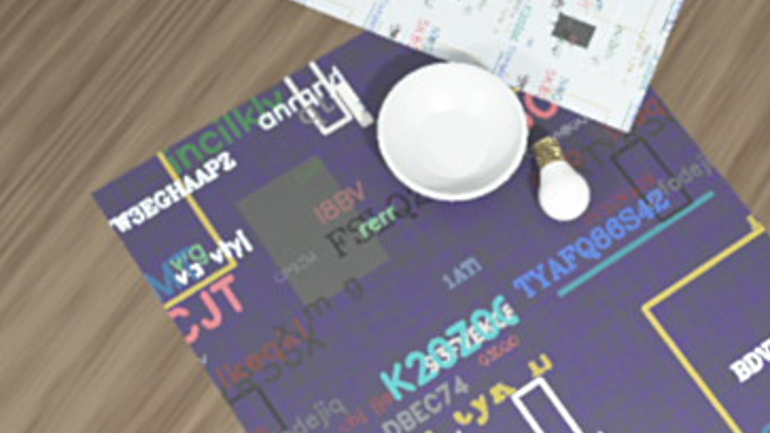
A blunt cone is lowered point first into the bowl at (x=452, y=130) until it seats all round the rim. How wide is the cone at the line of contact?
8.6 cm.

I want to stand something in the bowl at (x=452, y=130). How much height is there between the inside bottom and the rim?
2.0 cm.

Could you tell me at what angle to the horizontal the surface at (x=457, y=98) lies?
35 deg.

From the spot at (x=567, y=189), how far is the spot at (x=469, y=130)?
8.0 cm.

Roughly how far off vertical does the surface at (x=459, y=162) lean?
90 deg.

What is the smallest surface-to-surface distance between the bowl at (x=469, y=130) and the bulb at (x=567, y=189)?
0.7 cm.

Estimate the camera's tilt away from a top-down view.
20 deg.

